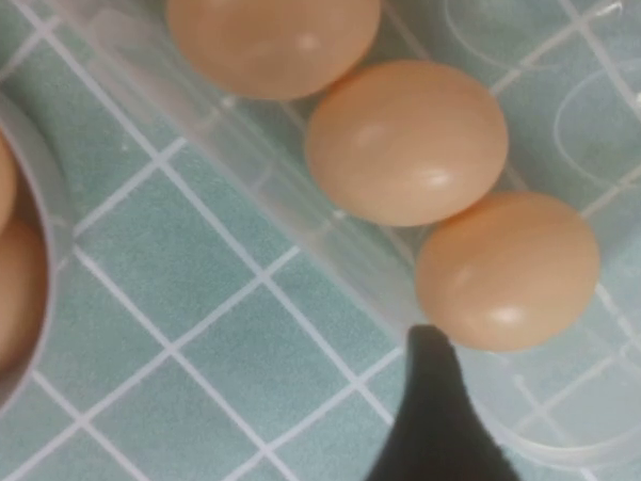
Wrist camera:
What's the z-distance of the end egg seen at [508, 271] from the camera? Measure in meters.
about 0.164 meters

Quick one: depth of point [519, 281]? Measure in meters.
about 0.164 meters

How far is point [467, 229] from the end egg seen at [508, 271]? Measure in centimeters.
about 1.5 centimeters

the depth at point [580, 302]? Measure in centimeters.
about 17.1 centimeters

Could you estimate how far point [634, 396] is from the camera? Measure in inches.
about 8.6 inches

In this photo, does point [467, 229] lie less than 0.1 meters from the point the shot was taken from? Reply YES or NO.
NO

